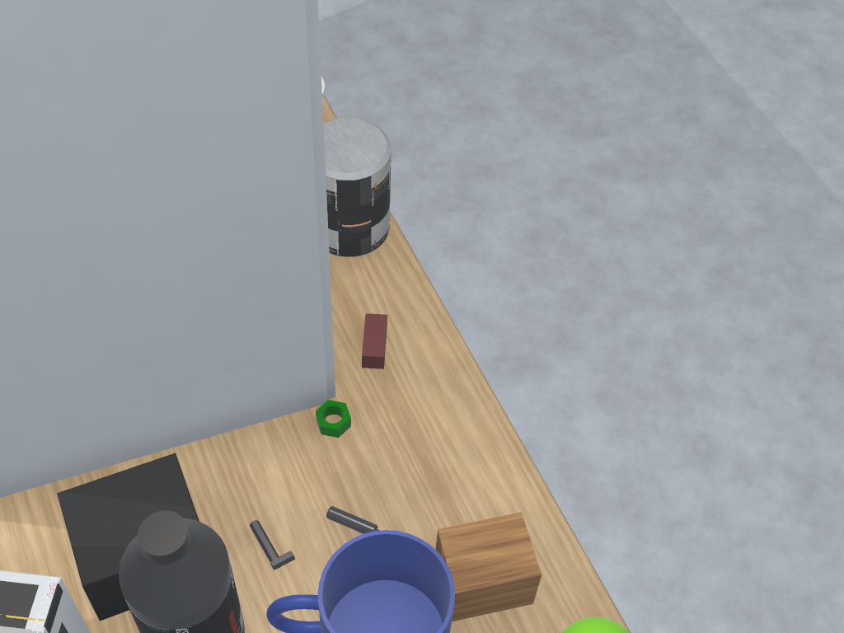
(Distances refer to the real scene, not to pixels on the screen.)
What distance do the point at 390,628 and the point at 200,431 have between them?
0.725 feet

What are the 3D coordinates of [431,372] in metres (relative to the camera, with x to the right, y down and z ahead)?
(0.008, 0.047, 0.968)

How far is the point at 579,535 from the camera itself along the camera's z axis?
1540 millimetres

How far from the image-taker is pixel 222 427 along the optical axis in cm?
91.8

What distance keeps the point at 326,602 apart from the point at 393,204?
115.0cm

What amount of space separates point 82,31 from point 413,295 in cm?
48.1

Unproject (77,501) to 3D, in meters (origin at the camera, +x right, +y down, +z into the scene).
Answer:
(-0.247, 0.132, 0.815)

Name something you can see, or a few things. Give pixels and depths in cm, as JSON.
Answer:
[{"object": "block", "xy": [489, 565], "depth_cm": 80.9}]

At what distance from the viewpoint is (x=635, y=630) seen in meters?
1.46

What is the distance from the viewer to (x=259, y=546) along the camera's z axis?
2.847ft

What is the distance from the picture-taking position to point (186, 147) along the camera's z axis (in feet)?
2.19

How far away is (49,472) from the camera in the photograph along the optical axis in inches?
34.70

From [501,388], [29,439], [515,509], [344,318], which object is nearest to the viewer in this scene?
[29,439]

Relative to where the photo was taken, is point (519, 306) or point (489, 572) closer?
point (489, 572)

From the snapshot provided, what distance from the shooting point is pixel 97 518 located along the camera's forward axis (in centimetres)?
80.8

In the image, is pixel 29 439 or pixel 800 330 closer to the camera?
pixel 29 439

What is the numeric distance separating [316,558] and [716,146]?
1.36m

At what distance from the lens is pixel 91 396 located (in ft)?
2.71
